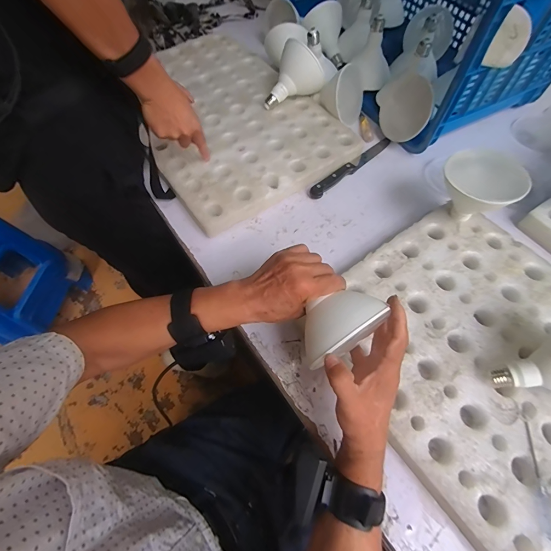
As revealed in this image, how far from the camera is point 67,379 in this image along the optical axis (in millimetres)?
299

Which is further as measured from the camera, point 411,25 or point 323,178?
point 411,25

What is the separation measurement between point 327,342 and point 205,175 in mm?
419

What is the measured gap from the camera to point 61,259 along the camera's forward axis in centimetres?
120.9

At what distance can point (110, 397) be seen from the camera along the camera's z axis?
1.19m

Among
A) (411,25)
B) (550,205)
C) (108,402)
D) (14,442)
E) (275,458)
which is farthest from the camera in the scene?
(108,402)

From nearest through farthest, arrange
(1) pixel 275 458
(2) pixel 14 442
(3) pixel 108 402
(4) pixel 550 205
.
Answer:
1. (2) pixel 14 442
2. (1) pixel 275 458
3. (4) pixel 550 205
4. (3) pixel 108 402

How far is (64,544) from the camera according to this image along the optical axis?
20.8 centimetres

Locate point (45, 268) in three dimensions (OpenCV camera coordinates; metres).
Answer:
(-0.862, -0.026, 1.168)

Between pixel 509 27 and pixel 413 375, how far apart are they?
0.54 m

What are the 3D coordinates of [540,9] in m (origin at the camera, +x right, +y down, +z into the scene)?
(0.429, -0.431, 0.505)

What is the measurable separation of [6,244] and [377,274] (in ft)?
3.87

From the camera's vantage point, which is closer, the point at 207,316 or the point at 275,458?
the point at 207,316

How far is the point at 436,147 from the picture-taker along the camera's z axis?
0.67 metres

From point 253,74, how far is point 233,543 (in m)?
0.90

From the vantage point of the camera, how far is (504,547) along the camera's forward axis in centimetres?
32.6

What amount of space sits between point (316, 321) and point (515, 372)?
0.859ft

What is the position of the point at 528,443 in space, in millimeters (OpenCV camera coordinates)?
(300, 199, 370)

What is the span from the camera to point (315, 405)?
42.3 centimetres

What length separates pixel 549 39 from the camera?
57.2 centimetres

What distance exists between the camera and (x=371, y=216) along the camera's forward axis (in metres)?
0.58

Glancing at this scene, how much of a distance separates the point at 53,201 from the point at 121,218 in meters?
0.10

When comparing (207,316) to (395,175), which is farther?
(395,175)
